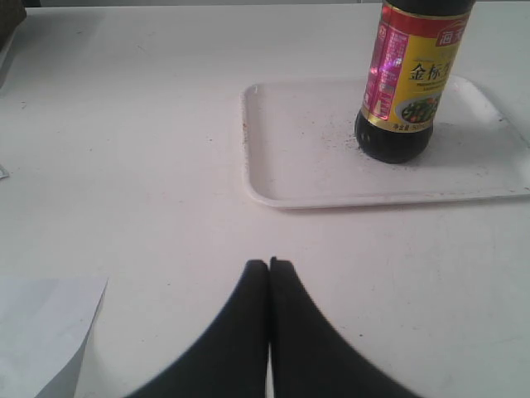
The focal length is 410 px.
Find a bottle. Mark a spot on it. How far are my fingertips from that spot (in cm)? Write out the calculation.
Where the fingertips would meet: pixel (269, 289), depth ≈ 12.0 cm
Bottle: pixel (410, 79), depth ≈ 30.7 cm
Ahead = object depth - fingertip depth = 30.7 - 12.0 = 18.7 cm
Right of the fingertips ≈ 10.8 cm
Down from the fingertips ≈ -10.8 cm
Distance = √(ahead² + right² + down²) = √(18.7² + 10.8² + (-10.8)²) = 24.1 cm
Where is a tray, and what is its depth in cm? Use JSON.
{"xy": [281, 158], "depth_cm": 37.3}
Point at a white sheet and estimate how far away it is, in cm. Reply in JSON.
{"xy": [41, 332], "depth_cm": 25.2}
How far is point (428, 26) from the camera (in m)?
0.279
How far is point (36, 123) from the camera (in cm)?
41.9
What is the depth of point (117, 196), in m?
0.339
